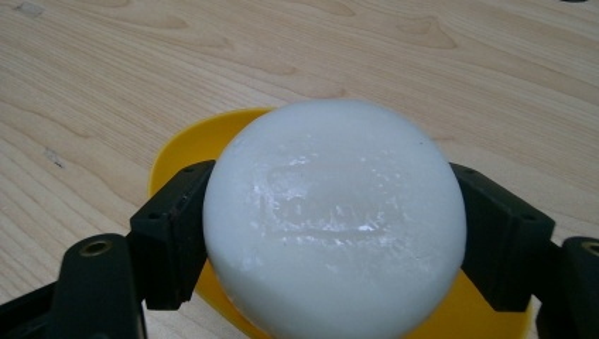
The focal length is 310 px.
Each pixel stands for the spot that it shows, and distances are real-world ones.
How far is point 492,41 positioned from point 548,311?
181 mm

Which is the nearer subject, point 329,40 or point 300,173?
point 300,173

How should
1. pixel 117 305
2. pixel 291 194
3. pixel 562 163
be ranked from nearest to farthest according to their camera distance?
pixel 117 305
pixel 291 194
pixel 562 163

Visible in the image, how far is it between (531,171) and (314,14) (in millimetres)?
159

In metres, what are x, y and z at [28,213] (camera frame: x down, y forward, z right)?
(0.024, 0.163, -0.145)

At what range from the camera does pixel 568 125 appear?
168 millimetres

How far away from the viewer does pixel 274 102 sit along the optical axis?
0.595ft

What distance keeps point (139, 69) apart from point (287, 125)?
0.520 feet

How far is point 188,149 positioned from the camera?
0.381ft

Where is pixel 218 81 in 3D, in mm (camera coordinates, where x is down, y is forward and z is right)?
(-54, 189, -50)

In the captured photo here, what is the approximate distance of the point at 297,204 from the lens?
0.229ft

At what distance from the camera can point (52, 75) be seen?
0.195m

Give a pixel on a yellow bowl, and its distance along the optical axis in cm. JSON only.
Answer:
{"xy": [191, 150], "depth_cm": 11.7}

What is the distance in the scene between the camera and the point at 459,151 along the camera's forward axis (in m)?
0.165

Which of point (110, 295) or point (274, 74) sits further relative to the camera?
point (274, 74)

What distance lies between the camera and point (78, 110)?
0.607 feet

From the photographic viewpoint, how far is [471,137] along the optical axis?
16.8 centimetres

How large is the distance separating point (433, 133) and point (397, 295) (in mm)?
128
